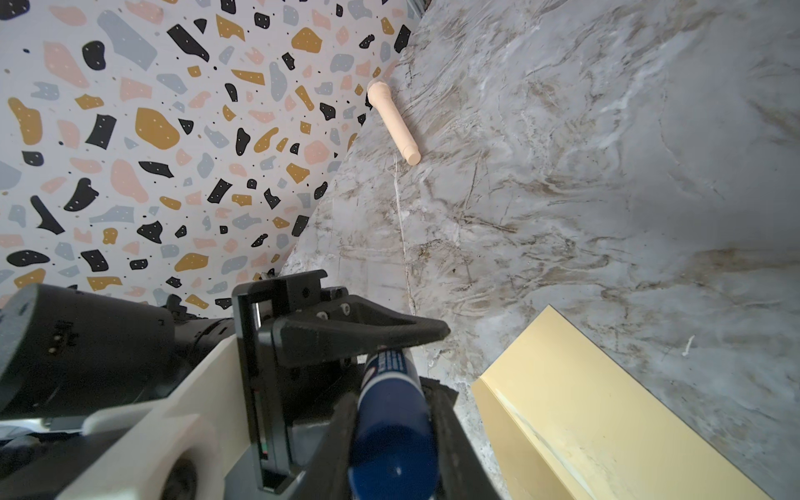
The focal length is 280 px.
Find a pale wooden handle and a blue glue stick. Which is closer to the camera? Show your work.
Pale wooden handle: pixel (394, 126), depth ≈ 52.2 cm
Blue glue stick: pixel (392, 433), depth ≈ 7.3 cm
Comparison: 7.3 < 52.2
Answer: blue glue stick
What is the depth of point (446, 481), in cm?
6.3
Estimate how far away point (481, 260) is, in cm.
37.3
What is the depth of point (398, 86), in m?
0.61
